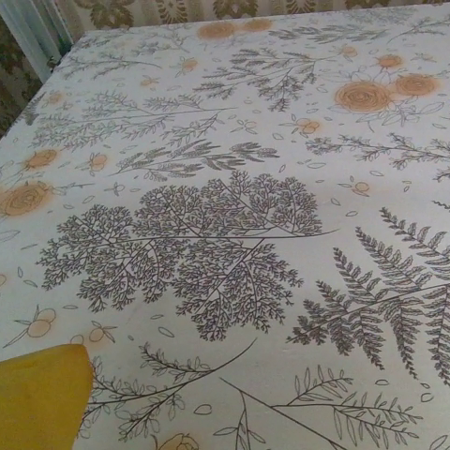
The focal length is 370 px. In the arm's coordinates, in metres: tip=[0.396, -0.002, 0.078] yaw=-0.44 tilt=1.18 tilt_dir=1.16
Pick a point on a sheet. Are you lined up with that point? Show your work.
Sheet: at (271, 213)
Spot straight below the gripper: (284, 421)
Gap right in the image ≈ -0.003 m
Gap up in the image ≈ 0.105 m
Image right, in the arm's axes = (cos(yaw), sin(yaw)) = (cos(-0.44), sin(-0.44)) = (0.905, -0.426)
Image up, in the arm's axes = (-sin(yaw), cos(yaw)) = (0.426, 0.905)
Move = gap right × image right + gap up × image up = -0.003 × (0.905, -0.426) + 0.105 × (0.426, 0.905) = (0.042, 0.096) m
Goal = tip + move = (0.396, -0.002) + (0.042, 0.096) = (0.438, 0.094) m
Length of the move = √(0.042² + 0.096²) = 0.105 m
Lined up (within 0.02 m)? 0.105 ≥ 0.02, so no
